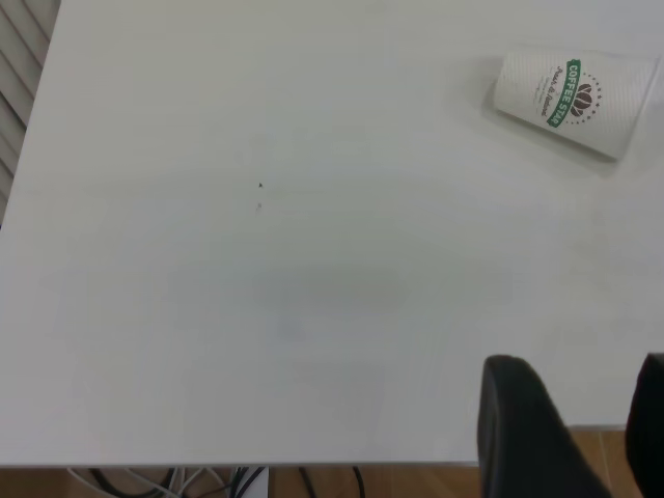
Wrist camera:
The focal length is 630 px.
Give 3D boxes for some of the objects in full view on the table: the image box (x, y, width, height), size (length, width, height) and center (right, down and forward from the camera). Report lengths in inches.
white paper cup: [494, 47, 165, 112]; [4.8, 2.2, 2.8]; [8.0, -5.2, 21.6] in

